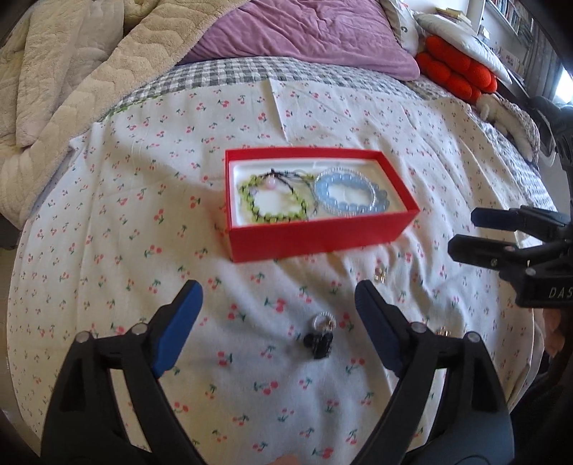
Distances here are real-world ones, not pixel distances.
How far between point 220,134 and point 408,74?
0.695 meters

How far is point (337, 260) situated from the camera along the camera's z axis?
203 mm

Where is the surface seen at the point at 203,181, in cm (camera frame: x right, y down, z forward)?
(-8.3, -5.0, 23.7)

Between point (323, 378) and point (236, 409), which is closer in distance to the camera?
point (236, 409)

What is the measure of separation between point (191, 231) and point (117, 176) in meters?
0.165

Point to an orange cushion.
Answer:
[455, 72]

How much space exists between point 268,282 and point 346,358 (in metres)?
0.097

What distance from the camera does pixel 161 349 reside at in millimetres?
62

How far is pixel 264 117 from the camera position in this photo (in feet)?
1.002

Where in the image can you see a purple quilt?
(307, 32)

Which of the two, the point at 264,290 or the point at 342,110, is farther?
the point at 342,110

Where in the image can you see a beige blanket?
(64,72)

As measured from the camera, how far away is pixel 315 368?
15.1 centimetres

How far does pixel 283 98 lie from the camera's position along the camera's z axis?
31.2 centimetres

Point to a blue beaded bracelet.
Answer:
[351,197]

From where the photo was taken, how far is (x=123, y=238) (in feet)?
0.636

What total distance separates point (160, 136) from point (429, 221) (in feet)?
1.270

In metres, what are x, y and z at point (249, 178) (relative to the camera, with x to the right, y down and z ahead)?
(-0.026, -0.044, 0.202)

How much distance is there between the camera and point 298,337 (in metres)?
0.164

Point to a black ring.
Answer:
(318, 343)

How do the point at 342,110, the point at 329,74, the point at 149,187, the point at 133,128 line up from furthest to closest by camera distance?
1. the point at 329,74
2. the point at 342,110
3. the point at 133,128
4. the point at 149,187

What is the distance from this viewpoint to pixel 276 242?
0.175 m

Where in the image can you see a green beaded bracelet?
(275,204)
